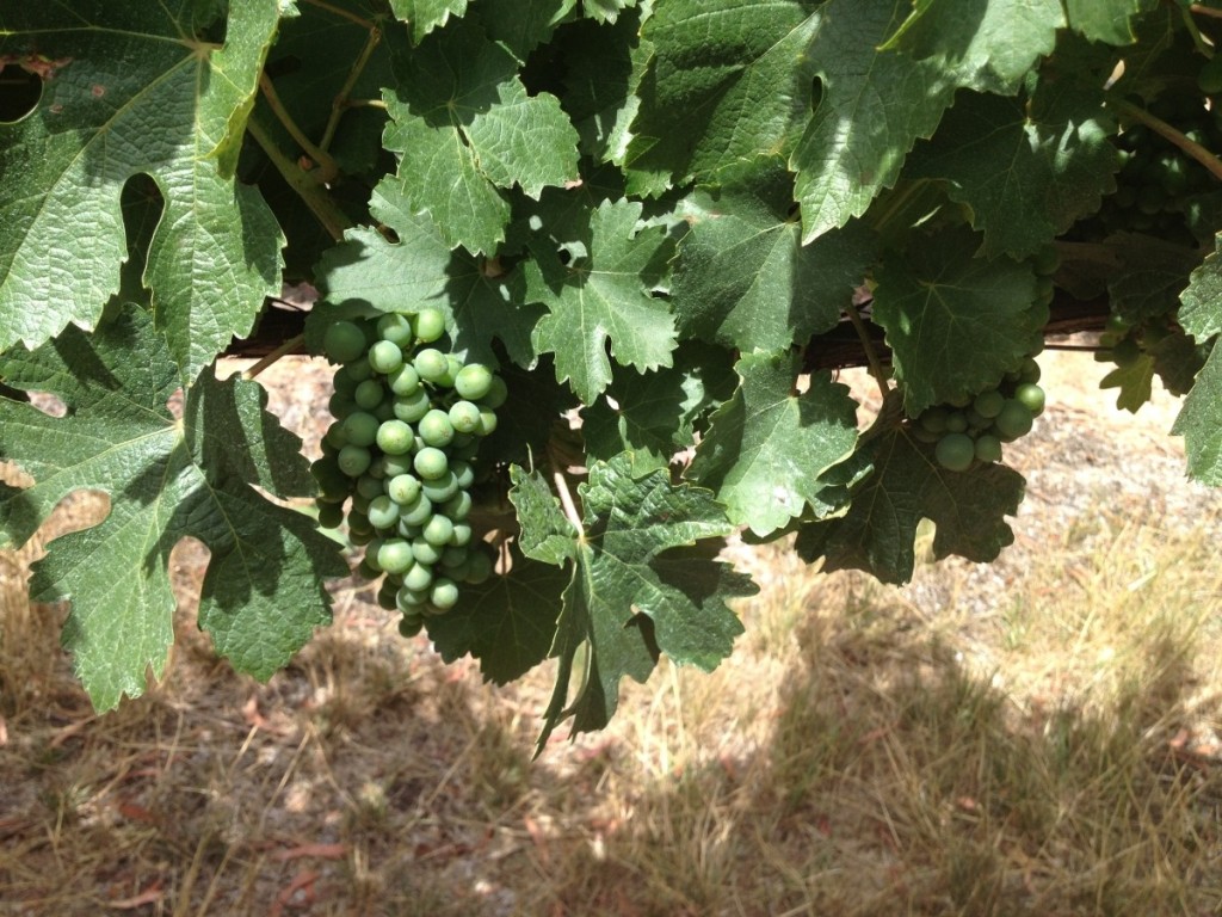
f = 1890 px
Tell me how wide the grape stem seen at <868, 349> is.
0.4 cm
camera to the grape stem seen at <868, 349> distance pls
a. 34.6 cm b. 72.9 cm
b
depth of the lobed vine leaf seen at <908, 504>
a. 154.0 cm b. 75.5 cm
b
Tell me the distance between the camera and the grapevine leaf seen at <640, 591>.
a. 71.8 cm b. 42.7 cm c. 120.7 cm d. 202.8 cm
a
